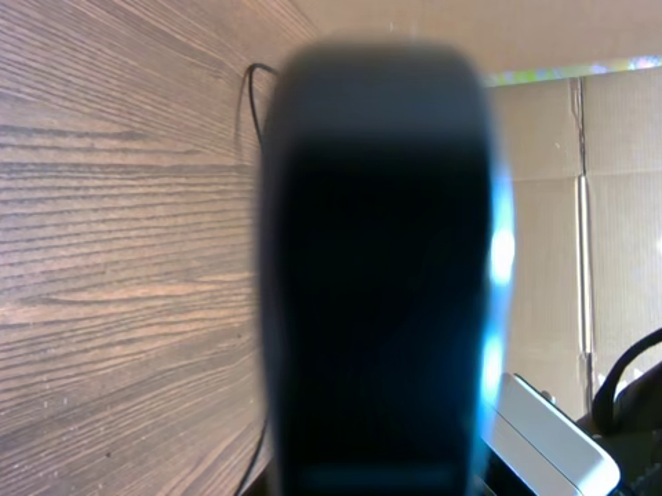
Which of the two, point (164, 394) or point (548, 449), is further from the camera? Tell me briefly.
Point (164, 394), I'd say.
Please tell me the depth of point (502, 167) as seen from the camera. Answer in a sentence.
That's 96.5 centimetres.
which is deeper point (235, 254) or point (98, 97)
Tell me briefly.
Looks like point (235, 254).
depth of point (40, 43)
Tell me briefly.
Roughly 28.8 centimetres.
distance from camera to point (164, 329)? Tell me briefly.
37.6 centimetres.
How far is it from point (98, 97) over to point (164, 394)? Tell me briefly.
23.2 centimetres or so.
